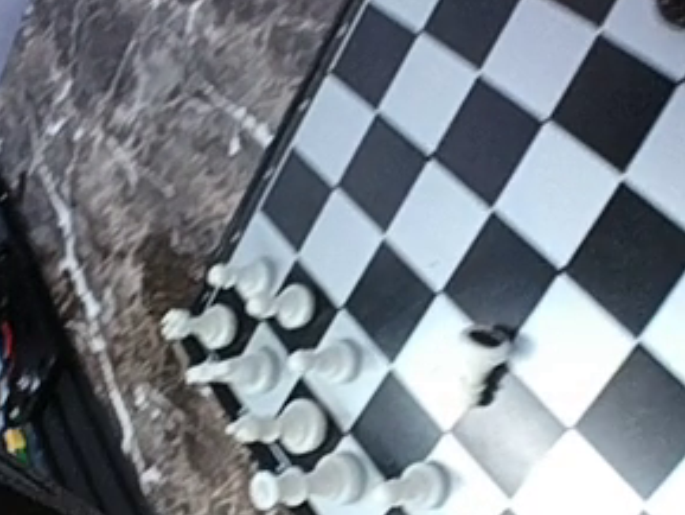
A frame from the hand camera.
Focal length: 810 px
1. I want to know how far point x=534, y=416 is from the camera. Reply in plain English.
The camera is separated from point x=534, y=416 by 0.232 m.
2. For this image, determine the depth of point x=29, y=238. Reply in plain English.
The picture puts point x=29, y=238 at a depth of 0.530 m.
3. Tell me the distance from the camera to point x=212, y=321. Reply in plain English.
The distance between the lens and point x=212, y=321 is 0.333 m.
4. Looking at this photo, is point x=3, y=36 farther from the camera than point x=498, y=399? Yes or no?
Yes
